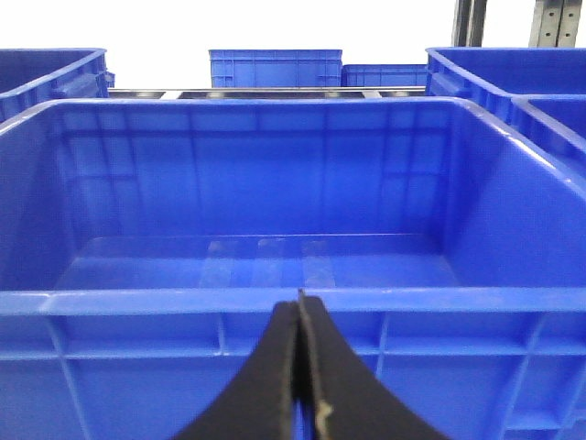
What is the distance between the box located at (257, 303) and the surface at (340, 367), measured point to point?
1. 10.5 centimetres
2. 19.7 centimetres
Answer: 1
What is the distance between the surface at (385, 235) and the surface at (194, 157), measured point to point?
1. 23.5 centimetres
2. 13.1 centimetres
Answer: 1
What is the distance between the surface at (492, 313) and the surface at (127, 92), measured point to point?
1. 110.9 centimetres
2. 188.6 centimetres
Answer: 1
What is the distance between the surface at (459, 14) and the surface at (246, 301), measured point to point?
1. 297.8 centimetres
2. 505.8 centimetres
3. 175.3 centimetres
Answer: 3
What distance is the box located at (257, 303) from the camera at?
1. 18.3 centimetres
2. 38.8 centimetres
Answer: 1
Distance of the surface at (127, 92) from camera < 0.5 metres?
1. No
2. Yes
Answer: 1
